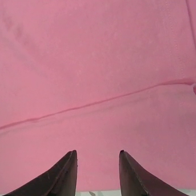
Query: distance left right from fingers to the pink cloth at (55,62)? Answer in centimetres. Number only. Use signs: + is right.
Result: -5.1
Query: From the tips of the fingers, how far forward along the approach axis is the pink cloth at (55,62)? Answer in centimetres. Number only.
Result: 14.5
